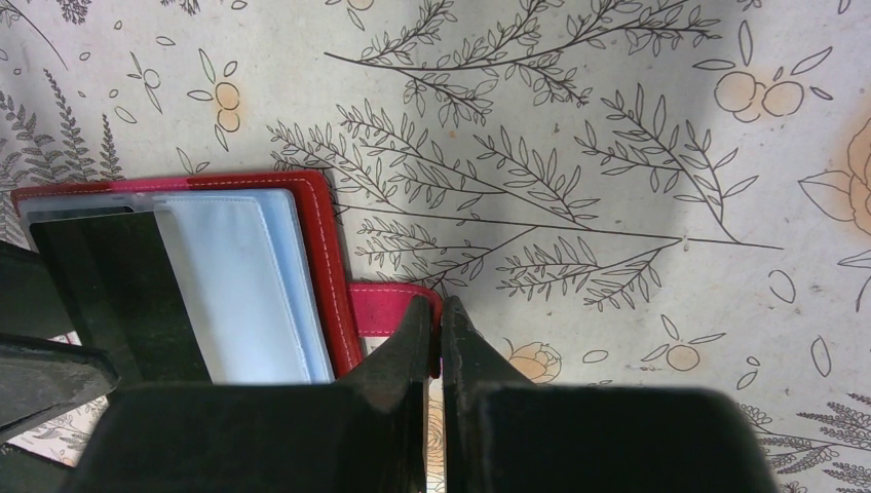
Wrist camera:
The left/right gap between the gripper fingers and the black card at (104, 252) measures 12.9 cm left.
Judging by eye, the black card at (104, 252) is 17.0 cm from the camera.
